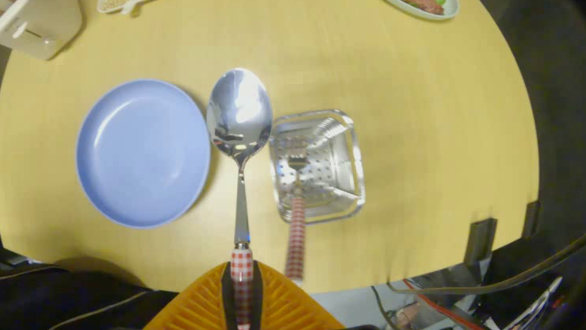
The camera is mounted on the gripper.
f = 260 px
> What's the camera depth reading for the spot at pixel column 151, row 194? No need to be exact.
29 cm
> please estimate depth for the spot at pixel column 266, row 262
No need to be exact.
30 cm
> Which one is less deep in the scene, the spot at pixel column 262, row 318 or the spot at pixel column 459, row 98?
the spot at pixel column 262, row 318
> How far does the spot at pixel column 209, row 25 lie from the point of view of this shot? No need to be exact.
32 cm
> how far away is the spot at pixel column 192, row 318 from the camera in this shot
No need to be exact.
8 cm
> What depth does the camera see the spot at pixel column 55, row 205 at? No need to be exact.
28 cm
